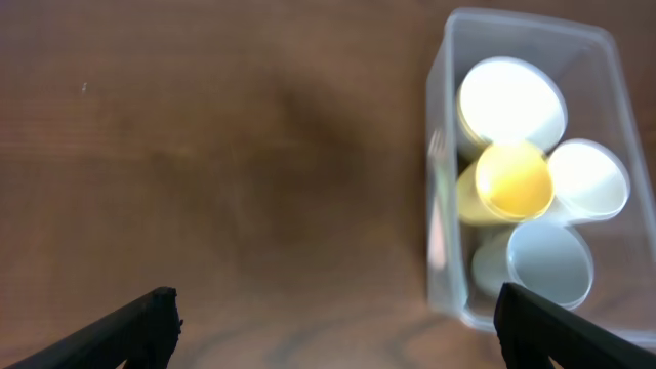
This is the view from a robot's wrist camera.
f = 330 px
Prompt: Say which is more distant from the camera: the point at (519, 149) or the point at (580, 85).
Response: The point at (580, 85).

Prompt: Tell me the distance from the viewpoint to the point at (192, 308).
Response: Approx. 0.327 m.

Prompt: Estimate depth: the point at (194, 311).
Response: Approx. 0.326 m.

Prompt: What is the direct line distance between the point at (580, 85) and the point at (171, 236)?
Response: Approx. 0.504 m.

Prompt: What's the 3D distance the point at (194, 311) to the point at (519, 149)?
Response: Approx. 0.350 m.

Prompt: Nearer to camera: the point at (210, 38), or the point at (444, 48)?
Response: The point at (444, 48).

